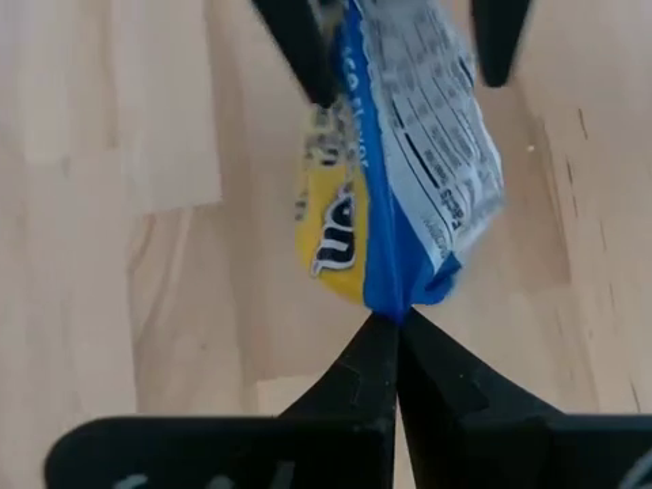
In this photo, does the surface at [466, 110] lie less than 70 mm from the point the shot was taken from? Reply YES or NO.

NO

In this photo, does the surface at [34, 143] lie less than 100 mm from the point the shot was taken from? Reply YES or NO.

NO

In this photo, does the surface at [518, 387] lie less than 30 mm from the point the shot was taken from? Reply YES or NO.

NO

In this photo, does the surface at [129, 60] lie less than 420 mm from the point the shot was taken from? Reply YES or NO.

YES

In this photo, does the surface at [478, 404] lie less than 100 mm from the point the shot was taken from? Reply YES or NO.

YES

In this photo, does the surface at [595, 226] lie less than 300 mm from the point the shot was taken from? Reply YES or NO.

YES

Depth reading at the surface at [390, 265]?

Measured from the camera, the surface at [390, 265] is 99 mm away.

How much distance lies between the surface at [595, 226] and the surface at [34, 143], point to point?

Straight-line distance, the surface at [595, 226] to the surface at [34, 143]: 252 mm.

